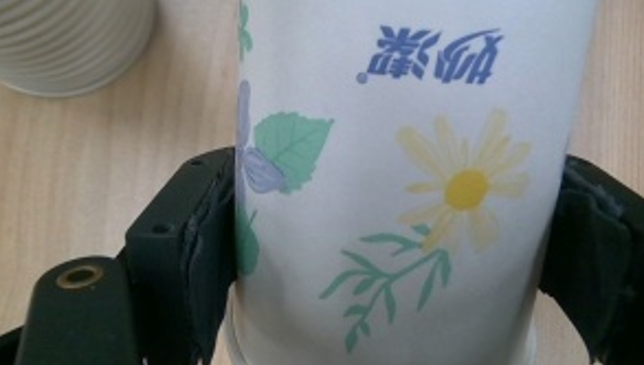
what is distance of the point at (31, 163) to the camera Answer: approximately 7 inches
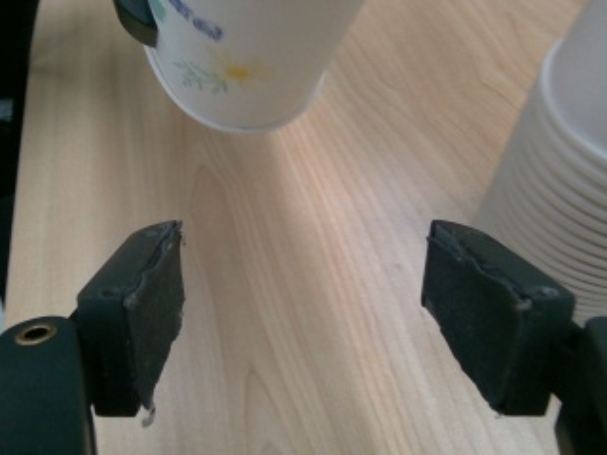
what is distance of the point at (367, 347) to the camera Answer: approximately 7 inches
